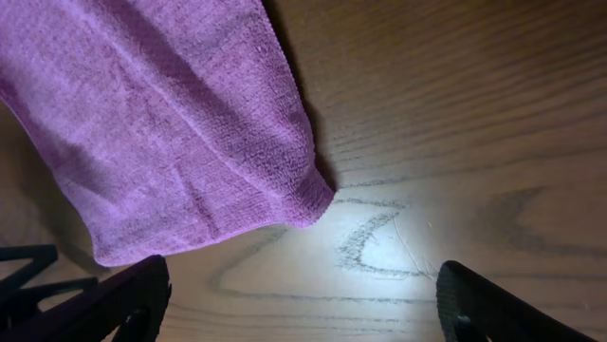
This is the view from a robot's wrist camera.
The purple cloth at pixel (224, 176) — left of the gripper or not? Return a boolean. true
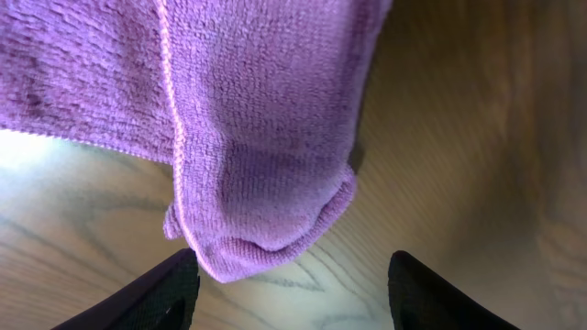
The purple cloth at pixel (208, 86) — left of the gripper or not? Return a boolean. true
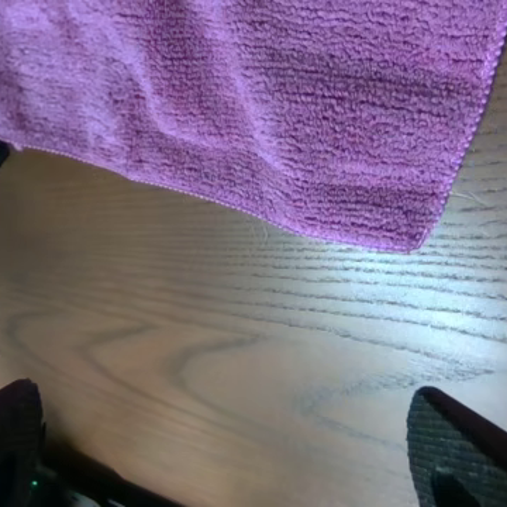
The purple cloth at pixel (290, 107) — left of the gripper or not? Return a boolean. false
